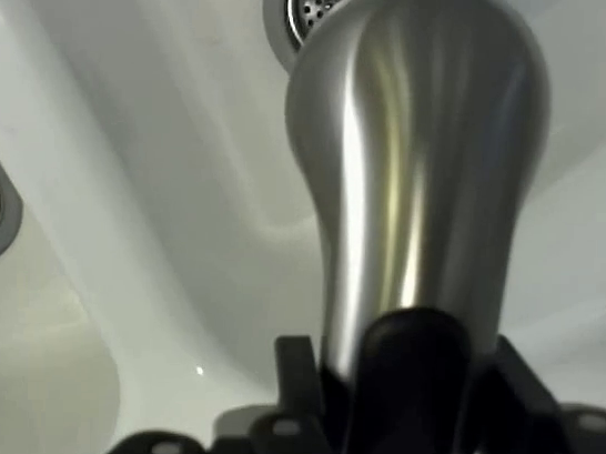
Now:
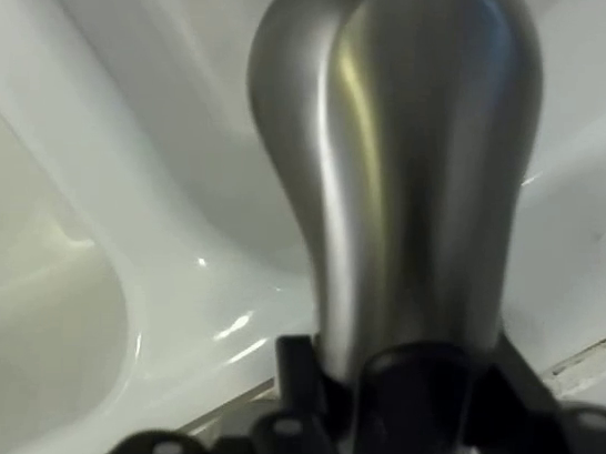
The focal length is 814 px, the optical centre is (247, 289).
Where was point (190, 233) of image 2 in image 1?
[189, 340]
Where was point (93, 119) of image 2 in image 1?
[113, 226]
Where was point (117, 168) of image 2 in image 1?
[129, 272]
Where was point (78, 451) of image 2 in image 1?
out of view
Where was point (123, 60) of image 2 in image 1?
[155, 165]
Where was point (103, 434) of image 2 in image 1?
out of view
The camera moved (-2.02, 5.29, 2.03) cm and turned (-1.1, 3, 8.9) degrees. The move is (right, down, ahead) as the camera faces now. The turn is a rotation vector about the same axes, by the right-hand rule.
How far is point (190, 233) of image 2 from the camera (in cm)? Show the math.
In image 1: (189, 340)
Lens distortion: small
Without the rotation = (189, 340) rotated by (1.1, -3, -8.9) degrees = (154, 336)
Disparity in y = 336 − 233 = 103 px
Pixels from centre = 336 − 289 = 47 px
Depth = (focal length × move down − pixels from centre × move ahead) ÷ disparity = (814 × 5.29 − 47 × 2.03) ÷ 103 = (4306.06 − 95.41) ÷ 103 = 4210.65 ÷ 103 = 40.9 cm
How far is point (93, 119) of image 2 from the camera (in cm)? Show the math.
In image 1: (113, 226)
Lens distortion: small
Without the rotation = (113, 226) rotated by (1.1, -3, -8.9) degrees = (59, 235)
Disparity in y = 235 − 119 = 116 px
Pixels from centre = 235 − 289 = -54 px
Depth = (focal length × move down − pixels from centre × move ahead) ÷ disparity = (814 × 5.29 − (-54) × 2.03) ÷ 116 = (4306.06 − (-109.62)) ÷ 116 = 4415.68 ÷ 116 = 38.1 cm
